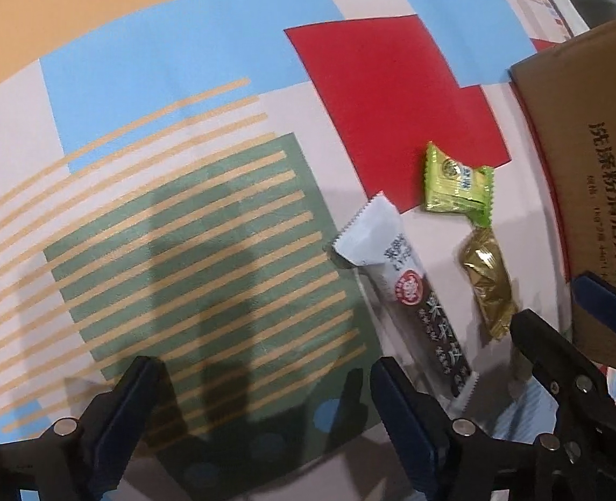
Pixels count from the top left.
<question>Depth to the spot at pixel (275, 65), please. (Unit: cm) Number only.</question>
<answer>12.3</answer>
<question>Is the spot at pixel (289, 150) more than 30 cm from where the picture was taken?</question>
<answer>No.</answer>
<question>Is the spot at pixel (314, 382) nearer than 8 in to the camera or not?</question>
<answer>Yes.</answer>
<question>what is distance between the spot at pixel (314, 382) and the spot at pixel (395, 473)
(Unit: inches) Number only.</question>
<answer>3.2</answer>
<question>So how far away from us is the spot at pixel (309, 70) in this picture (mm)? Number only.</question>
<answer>127</answer>
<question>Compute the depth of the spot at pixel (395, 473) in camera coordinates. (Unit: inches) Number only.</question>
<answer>5.7</answer>
